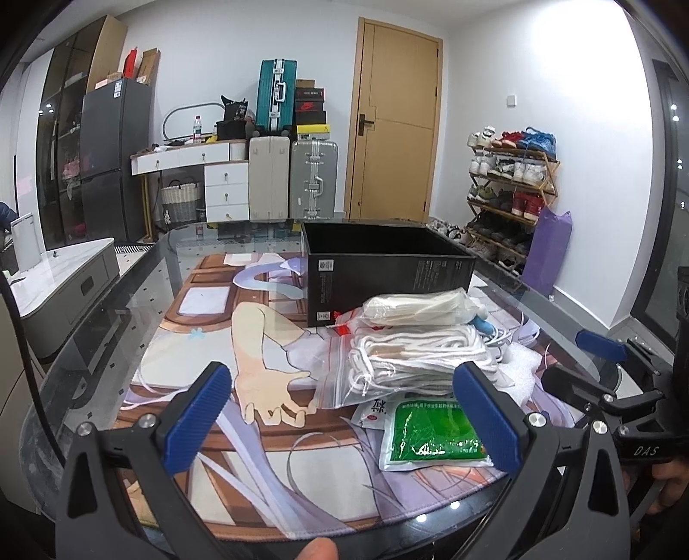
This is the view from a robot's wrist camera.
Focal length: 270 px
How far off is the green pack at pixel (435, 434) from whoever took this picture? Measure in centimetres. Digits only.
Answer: 13.6
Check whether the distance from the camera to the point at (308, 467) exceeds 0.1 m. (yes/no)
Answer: yes
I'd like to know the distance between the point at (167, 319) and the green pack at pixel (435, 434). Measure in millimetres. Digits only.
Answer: 266
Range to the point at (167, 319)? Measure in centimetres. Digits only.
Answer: 23.3
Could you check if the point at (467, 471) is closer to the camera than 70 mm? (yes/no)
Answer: no
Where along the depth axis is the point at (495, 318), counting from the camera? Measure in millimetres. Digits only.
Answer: 291
